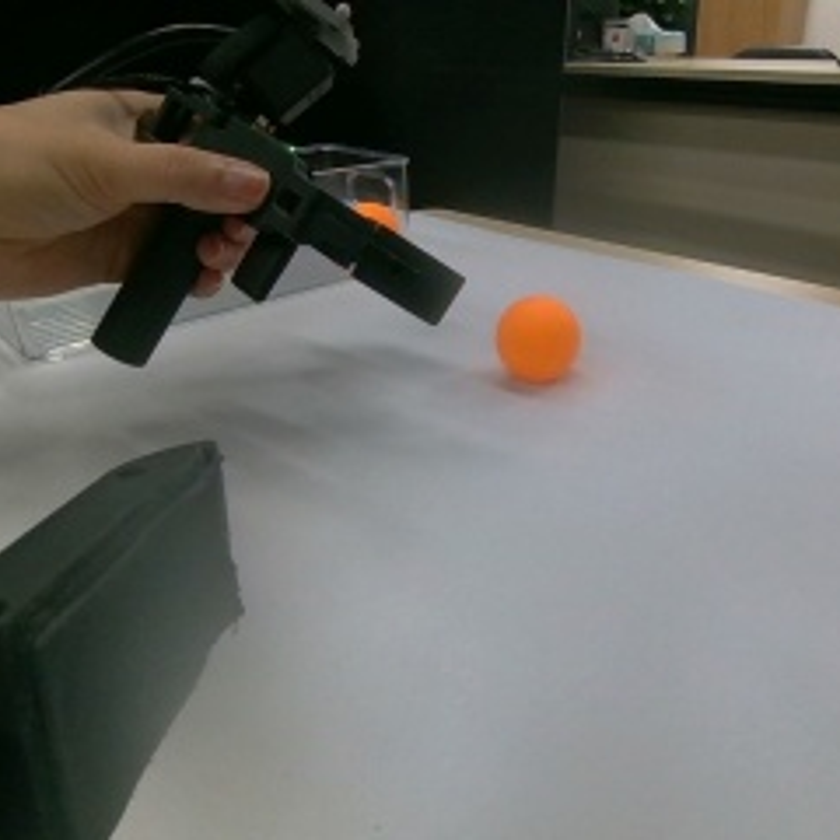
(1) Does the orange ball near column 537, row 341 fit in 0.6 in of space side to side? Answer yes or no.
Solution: no
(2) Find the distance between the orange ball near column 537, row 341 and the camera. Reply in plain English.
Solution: The range from the camera to the orange ball near column 537, row 341 is 34.0 cm.
